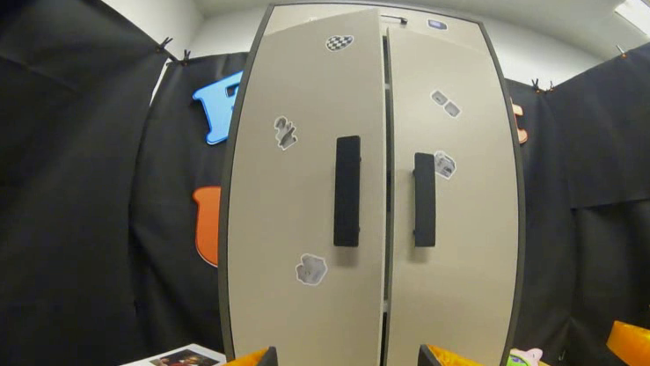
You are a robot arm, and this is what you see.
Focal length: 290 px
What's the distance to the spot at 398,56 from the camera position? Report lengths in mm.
395mm.
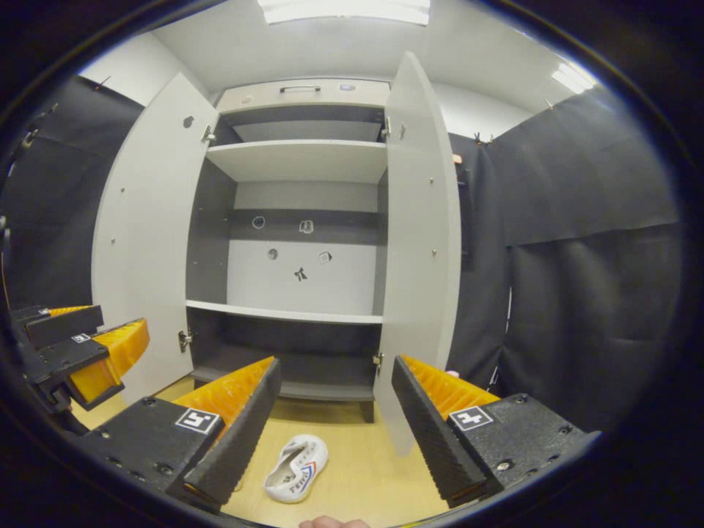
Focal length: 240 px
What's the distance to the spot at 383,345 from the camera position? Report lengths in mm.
436mm.
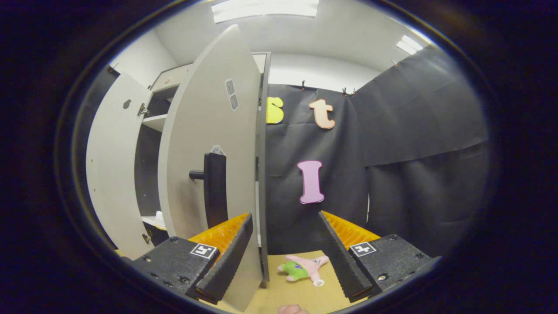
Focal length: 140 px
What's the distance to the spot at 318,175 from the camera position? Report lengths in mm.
871mm.
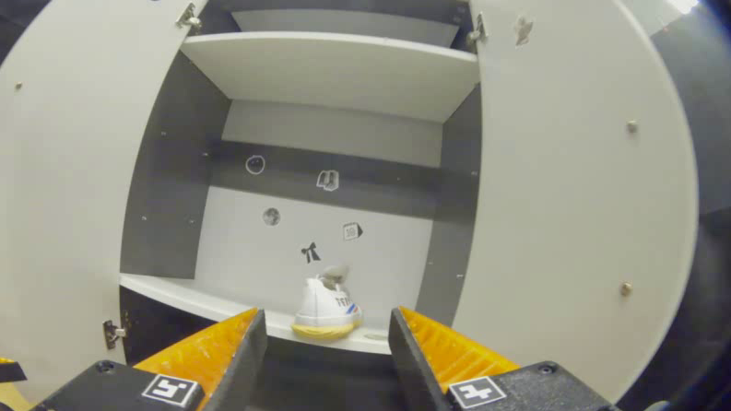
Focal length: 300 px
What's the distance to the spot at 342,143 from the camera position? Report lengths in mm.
620mm.
